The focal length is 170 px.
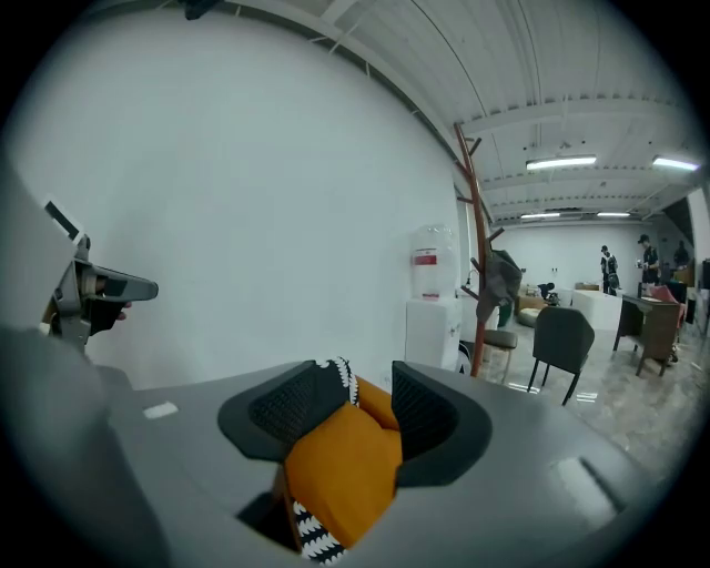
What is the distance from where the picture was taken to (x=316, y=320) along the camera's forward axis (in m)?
0.67

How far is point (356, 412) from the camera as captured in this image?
550mm

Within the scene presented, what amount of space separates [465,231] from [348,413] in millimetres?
3297

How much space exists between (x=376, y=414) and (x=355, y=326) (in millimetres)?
400

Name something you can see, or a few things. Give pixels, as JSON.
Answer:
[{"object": "orange cushion", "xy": [340, 467]}]

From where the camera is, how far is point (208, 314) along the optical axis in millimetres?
428

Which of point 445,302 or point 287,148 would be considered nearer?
point 287,148

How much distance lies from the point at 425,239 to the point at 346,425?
3.576 feet

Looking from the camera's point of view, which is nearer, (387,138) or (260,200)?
(260,200)

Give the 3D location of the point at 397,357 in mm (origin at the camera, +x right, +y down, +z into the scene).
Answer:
(294, 505, 1044)

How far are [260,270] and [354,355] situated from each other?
0.59 metres

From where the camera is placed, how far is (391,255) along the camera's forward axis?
97.7 centimetres

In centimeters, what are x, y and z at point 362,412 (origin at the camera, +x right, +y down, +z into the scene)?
(3.3, 51.0, 56.0)

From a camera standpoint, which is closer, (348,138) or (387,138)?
(348,138)

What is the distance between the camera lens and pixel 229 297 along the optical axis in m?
0.47

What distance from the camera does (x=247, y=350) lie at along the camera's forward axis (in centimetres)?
50.2

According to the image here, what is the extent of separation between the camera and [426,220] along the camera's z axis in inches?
50.90

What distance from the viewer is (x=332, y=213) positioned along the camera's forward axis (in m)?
0.71
